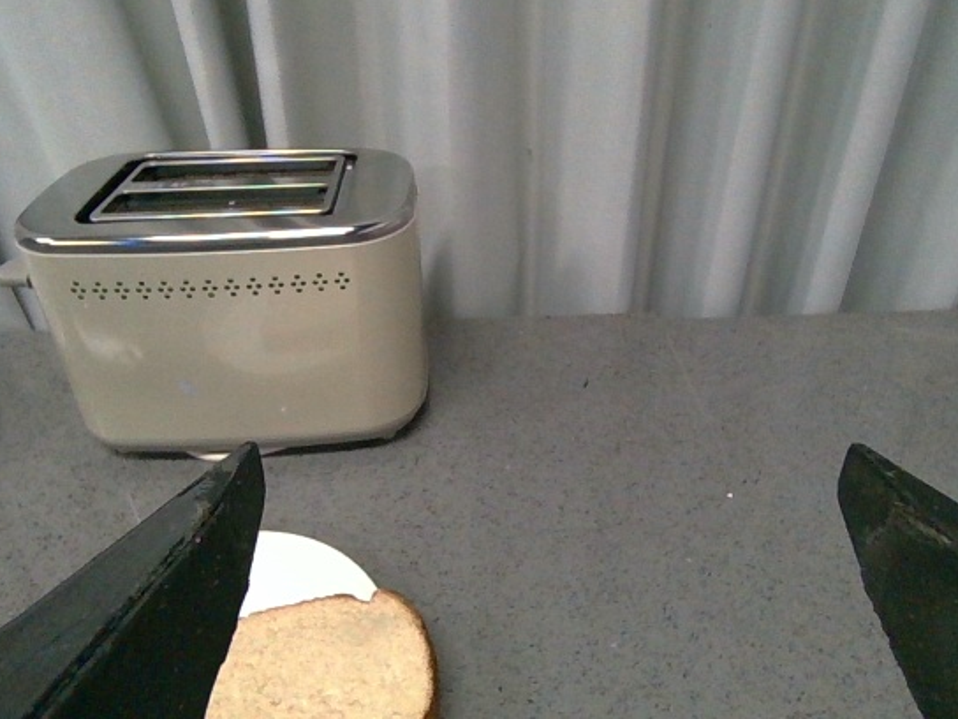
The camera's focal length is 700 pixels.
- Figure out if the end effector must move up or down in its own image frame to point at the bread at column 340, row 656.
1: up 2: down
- 2
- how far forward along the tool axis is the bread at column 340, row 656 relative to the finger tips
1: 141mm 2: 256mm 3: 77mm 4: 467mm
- 1
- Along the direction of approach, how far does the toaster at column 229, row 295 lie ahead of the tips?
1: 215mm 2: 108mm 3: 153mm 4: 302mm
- 4
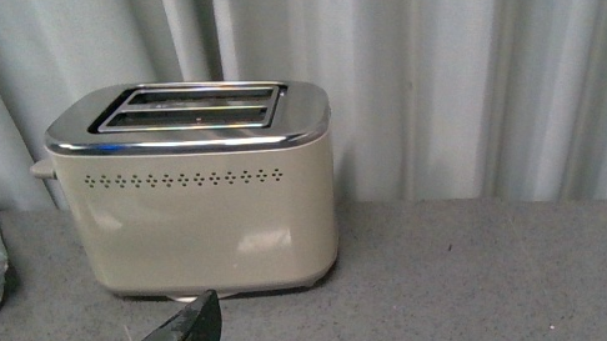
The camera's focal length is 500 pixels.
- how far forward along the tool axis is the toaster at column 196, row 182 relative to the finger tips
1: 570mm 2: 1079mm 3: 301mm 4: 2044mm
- 3
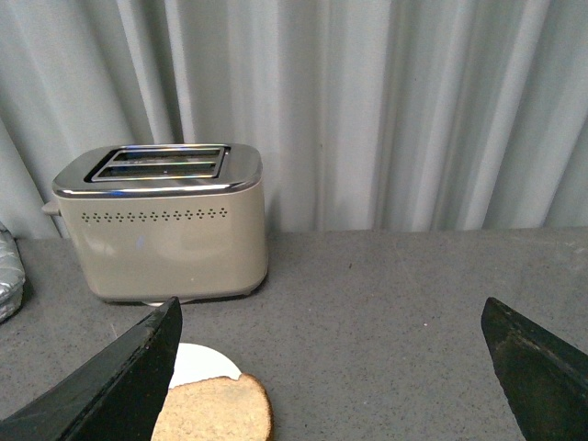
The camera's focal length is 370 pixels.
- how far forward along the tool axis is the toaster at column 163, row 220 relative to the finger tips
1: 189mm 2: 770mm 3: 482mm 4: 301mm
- 4
